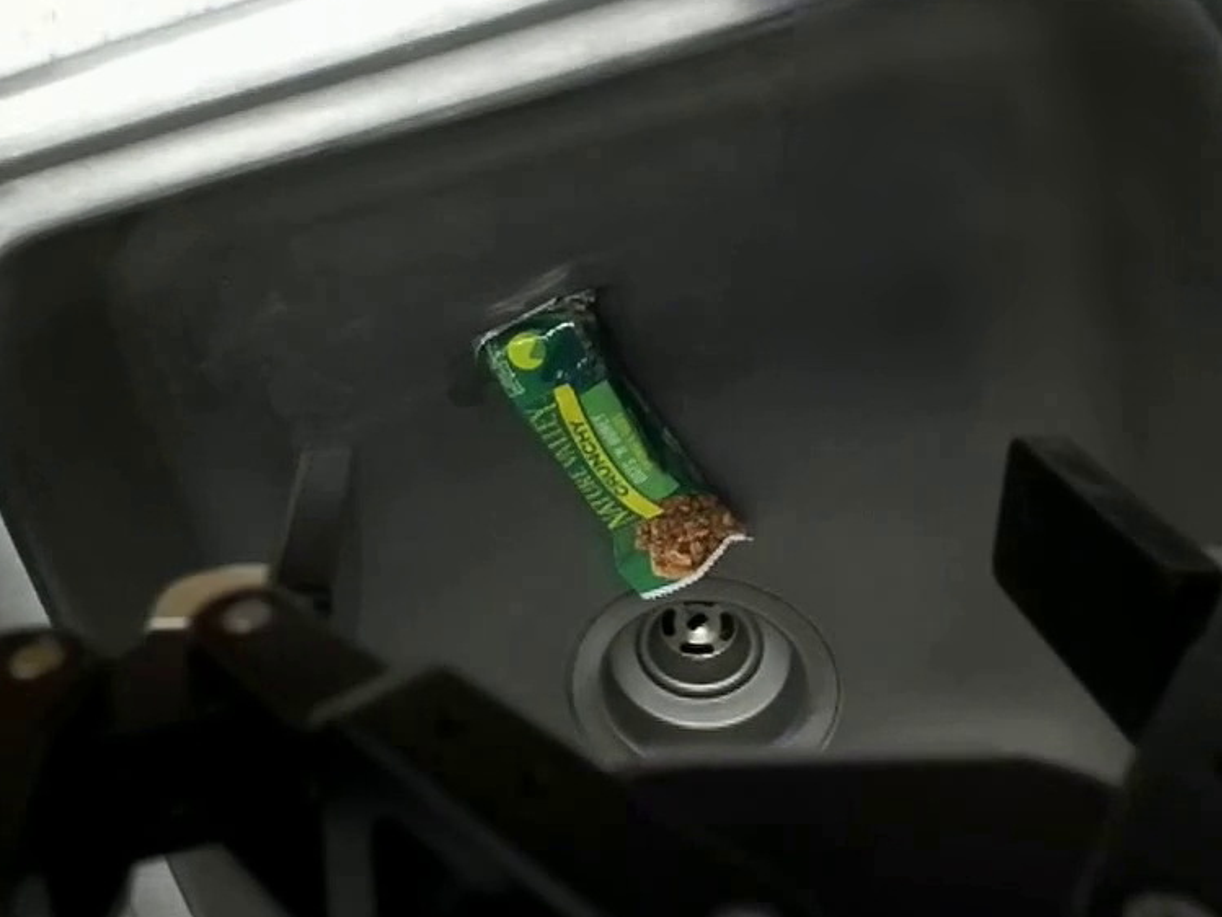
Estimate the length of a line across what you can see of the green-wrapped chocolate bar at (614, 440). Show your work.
Real span ≈ 3.8 cm
Opposite edges: (566, 472), (652, 416)
Apparent span = √((652 − 566)² + (472 − 416)²) = 103 px
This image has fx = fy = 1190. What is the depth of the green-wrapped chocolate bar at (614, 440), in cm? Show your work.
Depth = focal length × real span ÷ apparent span = 1190 × 3.8 ÷ 103 = 43.9 cm
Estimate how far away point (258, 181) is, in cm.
44.5
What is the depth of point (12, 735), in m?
0.096
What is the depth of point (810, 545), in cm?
47.6
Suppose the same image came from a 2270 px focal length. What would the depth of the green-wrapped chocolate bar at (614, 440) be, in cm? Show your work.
Depth = focal length × real span ÷ apparent span = 2270 × 3.8 ÷ 103 = 83.7 cm
